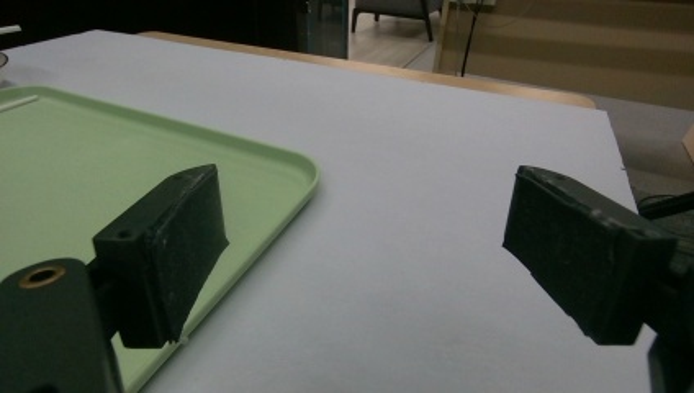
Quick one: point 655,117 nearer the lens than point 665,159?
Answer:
no
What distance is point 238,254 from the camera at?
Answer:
0.207 metres
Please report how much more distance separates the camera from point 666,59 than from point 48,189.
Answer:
0.959 metres
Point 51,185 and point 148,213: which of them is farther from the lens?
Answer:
point 51,185
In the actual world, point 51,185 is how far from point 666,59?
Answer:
1.695 metres
